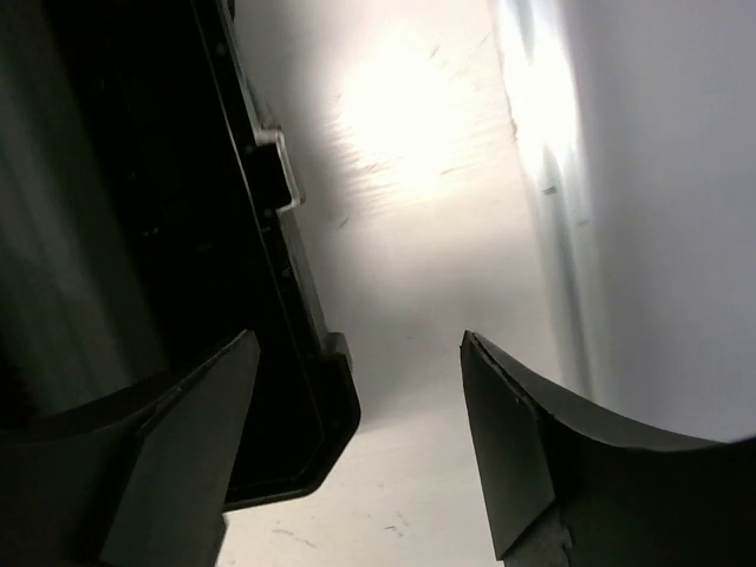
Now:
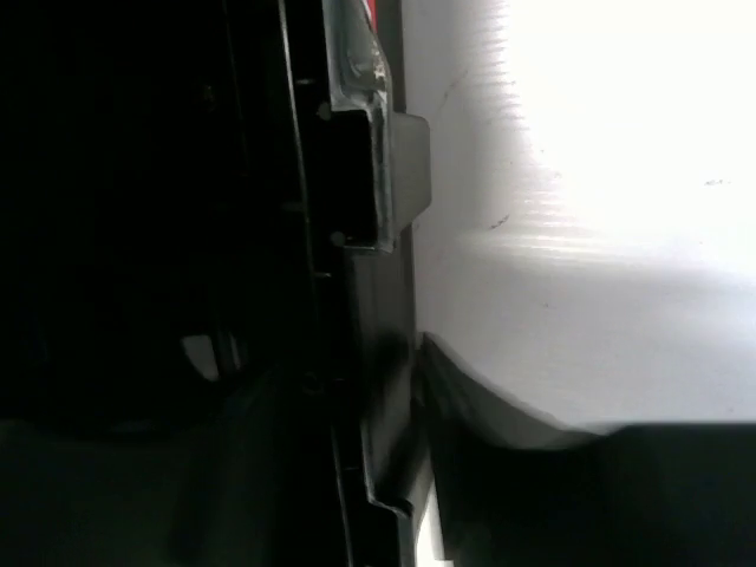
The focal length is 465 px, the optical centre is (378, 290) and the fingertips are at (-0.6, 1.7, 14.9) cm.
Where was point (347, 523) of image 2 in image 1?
[307, 376]
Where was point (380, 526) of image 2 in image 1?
[334, 380]
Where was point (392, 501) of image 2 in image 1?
[334, 354]
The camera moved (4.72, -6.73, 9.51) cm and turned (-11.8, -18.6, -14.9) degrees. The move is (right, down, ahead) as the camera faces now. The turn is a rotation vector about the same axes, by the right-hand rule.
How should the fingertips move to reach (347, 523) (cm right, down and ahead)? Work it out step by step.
Match in image 1: (307, 376)
Lens distortion: small
Without the rotation = (307, 376) rotated by (11.8, 18.6, 14.9) degrees = (451, 278)
Parallax in y = 278 - 523 = -245 px
Pixels from centre = 278 - 290 = -12 px
Depth = (focal length * move down - pixels from centre * move ahead) / parallax = (465 * (-6.73) - (-12) * 9.51) / (-245) = (-3129.45 - (-114.12)) / (-245) = -3015.33 / (-245) = 12.3 cm
Right of the camera = (x - centre x) * depth / focal length = (347 - 378) * 12.3 / 465 = -0.8 cm
Down from the camera = (y - centre y) * depth / focal length = (523 - 290) * 12.3 / 465 = 6.2 cm
From the fingertips = (right, down, depth) - fingertips = (-0.8, 6.2, 12.3) - (-0.6, 1.7, 14.9) = (-0.2, 4.5, -2.6) cm
Between the fingers? no
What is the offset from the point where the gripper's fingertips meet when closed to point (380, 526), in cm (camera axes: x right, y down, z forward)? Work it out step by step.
Match in image 1: (334, 380)
Lens distortion: small
Without the rotation = (334, 380) rotated by (11.8, 18.6, 14.9) degrees = (476, 290)
Parallax in y = 290 - 526 = -236 px
Pixels from centre = 290 - 290 = 0 px
Depth = (focal length * move down - pixels from centre * move ahead) / parallax = (465 * (-6.73) - 0 * 9.51) / (-236) = (-3129.45 - 0) / (-236) = -3129.45 / (-236) = 13.3 cm
Right of the camera = (x - centre x) * depth / focal length = (380 - 378) * 13.3 / 465 = 0.1 cm
Down from the camera = (y - centre y) * depth / focal length = (526 - 290) * 13.3 / 465 = 6.8 cm
From the fingertips = (right, down, depth) - fingertips = (0.1, 6.8, 13.3) - (-0.6, 1.7, 14.9) = (0.7, 5.1, -1.6) cm
Between the fingers? no
